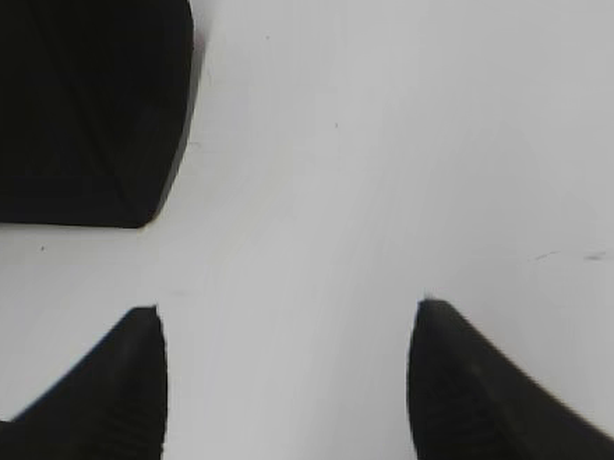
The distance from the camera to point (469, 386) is 9 cm.
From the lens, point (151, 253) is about 41 cm away.
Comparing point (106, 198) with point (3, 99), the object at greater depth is point (106, 198).
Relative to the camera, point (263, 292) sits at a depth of 40 cm.
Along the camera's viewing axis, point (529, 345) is 38 cm out.
